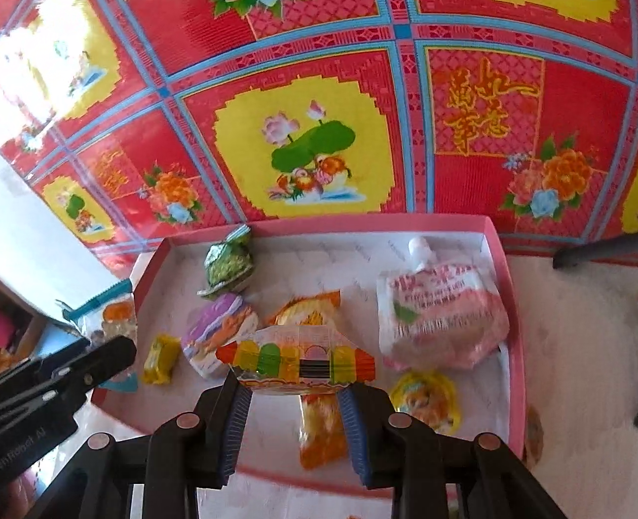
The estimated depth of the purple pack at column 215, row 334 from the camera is 196 millimetres.
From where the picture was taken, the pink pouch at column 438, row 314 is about 146 millimetres away.
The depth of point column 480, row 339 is 135 millimetres.
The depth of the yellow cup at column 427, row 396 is 139 millimetres.
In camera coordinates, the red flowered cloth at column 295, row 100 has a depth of 157 millimetres.
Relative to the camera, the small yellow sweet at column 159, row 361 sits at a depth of 191 millimetres.
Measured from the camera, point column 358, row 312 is 202 millimetres away.
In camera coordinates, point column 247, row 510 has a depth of 130 millimetres.
